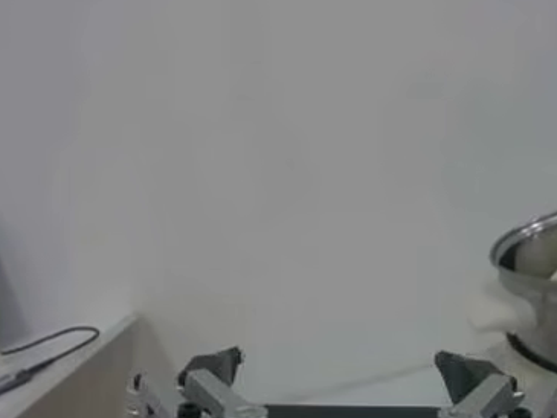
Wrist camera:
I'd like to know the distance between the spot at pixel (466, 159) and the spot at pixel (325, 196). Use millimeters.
208 millimeters
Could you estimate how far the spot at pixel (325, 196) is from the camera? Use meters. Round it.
0.74 meters
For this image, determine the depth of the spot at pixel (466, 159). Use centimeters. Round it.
70 centimeters
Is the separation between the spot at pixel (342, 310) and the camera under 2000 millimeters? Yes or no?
yes
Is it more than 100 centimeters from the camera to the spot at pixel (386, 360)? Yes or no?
no
